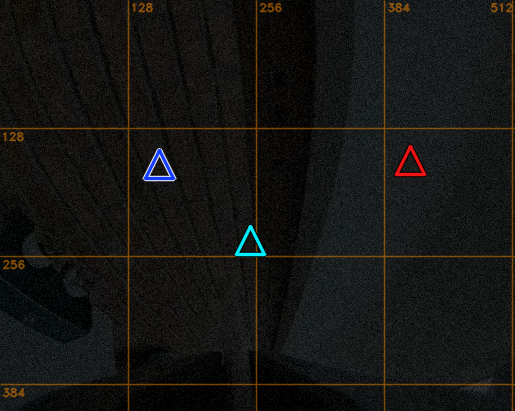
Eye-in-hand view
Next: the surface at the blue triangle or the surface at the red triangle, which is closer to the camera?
The surface at the blue triangle
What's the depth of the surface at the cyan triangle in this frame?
Approx. 626 millimetres
